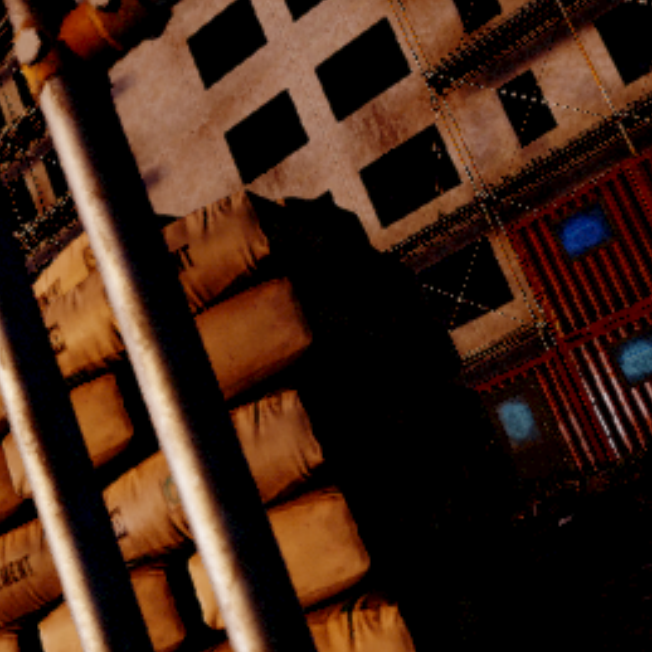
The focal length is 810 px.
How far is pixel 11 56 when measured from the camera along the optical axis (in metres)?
34.8

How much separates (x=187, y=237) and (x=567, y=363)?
48.7 ft

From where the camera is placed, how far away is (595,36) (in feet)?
78.4

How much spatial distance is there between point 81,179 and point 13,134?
115 ft

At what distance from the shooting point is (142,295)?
544 mm

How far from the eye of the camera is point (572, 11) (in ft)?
78.8

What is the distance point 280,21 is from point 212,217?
95.5 feet

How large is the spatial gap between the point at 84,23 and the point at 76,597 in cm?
42

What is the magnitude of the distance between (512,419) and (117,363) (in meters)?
15.0

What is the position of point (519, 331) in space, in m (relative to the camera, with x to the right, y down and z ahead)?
(5.31, 0.24, 22.34)

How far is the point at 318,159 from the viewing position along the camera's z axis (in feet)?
90.9

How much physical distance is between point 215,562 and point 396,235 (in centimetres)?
2595

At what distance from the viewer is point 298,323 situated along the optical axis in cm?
146

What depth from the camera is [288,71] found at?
93.6ft

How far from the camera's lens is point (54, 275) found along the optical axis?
1.97m

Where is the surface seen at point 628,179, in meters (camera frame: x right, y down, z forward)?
(5.60, -2.63, 15.43)

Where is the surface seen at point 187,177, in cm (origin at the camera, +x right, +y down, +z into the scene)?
(-510, -528, 3016)

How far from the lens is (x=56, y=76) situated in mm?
591
